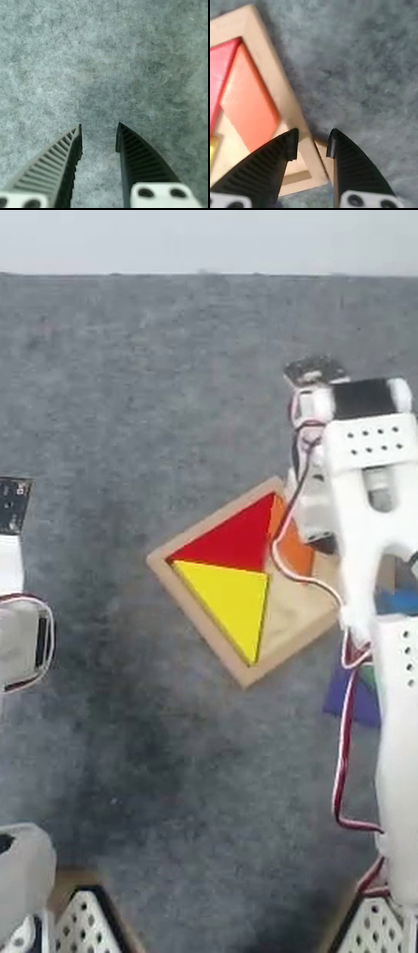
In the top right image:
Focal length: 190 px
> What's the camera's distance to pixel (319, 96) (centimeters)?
about 10.4 cm
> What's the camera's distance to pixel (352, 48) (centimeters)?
about 9.1 cm
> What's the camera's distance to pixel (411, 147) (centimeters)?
about 12.2 cm
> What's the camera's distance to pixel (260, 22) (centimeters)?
about 8.5 cm
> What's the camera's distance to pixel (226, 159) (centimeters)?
about 13.4 cm
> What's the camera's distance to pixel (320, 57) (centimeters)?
about 9.3 cm
